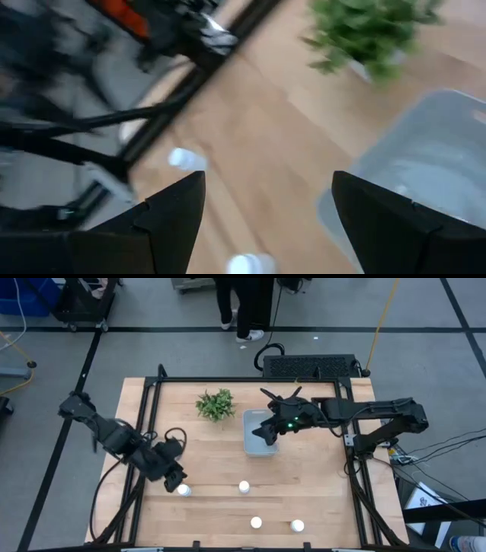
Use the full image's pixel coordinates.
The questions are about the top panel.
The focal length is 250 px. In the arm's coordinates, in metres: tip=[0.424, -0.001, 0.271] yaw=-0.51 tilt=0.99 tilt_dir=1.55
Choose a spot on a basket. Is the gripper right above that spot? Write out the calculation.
Basket: at (425, 167)
Spot straight below the gripper: (378, 231)
Offset right in the picture ≈ 0.069 m
Offset up in the picture ≈ 0.071 m
Picture right, in the arm's axes = (cos(yaw), sin(yaw)) = (cos(-0.51), sin(-0.51)) = (0.873, -0.488)
Picture up, in the arm's axes = (-sin(yaw), cos(yaw)) = (0.488, 0.873)
Move = offset right × picture right + offset up × picture up = 0.069 × (0.873, -0.488) + 0.071 × (0.488, 0.873) = (0.095, 0.028) m
Goal = tip + move = (0.424, -0.001) + (0.095, 0.028) = (0.519, 0.027) m
Length of the move = √(0.095² + 0.028²) = 0.099 m
Lined up (within 0.02 m)? 0.099 ≥ 0.02, so no
